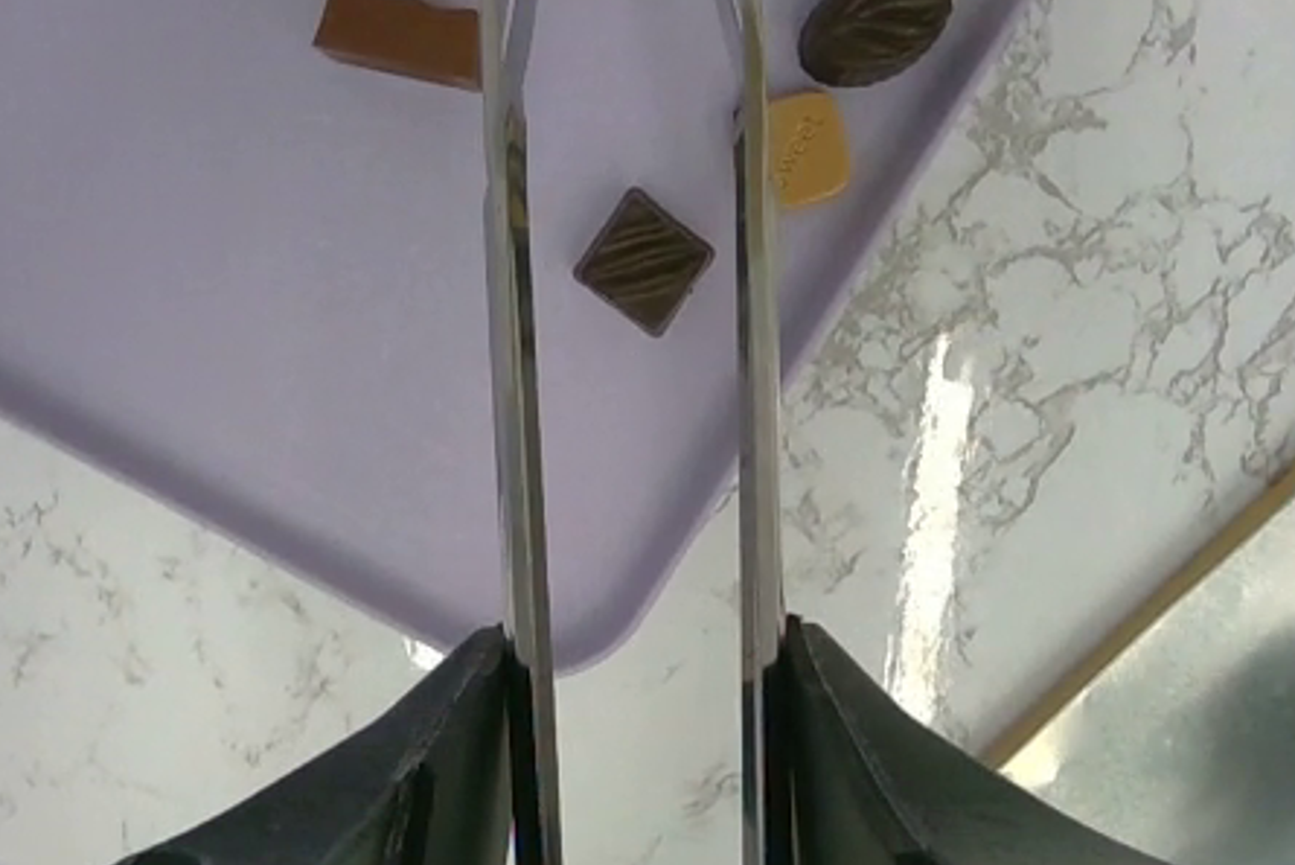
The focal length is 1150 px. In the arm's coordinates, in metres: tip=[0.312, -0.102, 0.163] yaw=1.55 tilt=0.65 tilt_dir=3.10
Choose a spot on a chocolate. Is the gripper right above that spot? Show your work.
Chocolate: at (883, 18)
Spot straight below the gripper: (644, 449)
Error right in the image: about 0.056 m
Error up in the image: about 0.102 m
Image right, in the arm's axes = (cos(yaw), sin(yaw)) = (cos(1.55), sin(1.55)) = (0.021, 1.000)
Image up, in the arm's axes = (-sin(yaw), cos(yaw)) = (-1.000, 0.021)
Move = error right * image right + error up * image up = 0.056 * (0.021, 1.000) + 0.102 * (-1.000, 0.021) = (-0.101, 0.058) m
Target = tip + move = (0.312, -0.102) + (-0.101, 0.058) = (0.211, -0.044) m
Length of the move = sqrt((-0.101)^2 + 0.058^2) = 0.116 m
Lined up (within 0.02 m)? 0.116 >= 0.02, so no
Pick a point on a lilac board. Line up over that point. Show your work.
Lilac board: at (184, 243)
Spot straight below the gripper: (644, 449)
Error right in the image: about -0.113 m
Error up in the image: about 0.054 m
Image right, in the arm's axes = (cos(yaw), sin(yaw)) = (cos(1.55), sin(1.55)) = (0.021, 1.000)
Image up, in the arm's axes = (-sin(yaw), cos(yaw)) = (-1.000, 0.021)
Move = error right * image right + error up * image up = -0.113 * (0.021, 1.000) + 0.054 * (-1.000, 0.021) = (-0.056, -0.112) m
Target = tip + move = (0.312, -0.102) + (-0.056, -0.112) = (0.256, -0.214) m
Length of the move = sqrt((-0.056)^2 + (-0.112)^2) = 0.125 m
Lined up to begin with (within 0.02 m)? 0.125 >= 0.02, so no
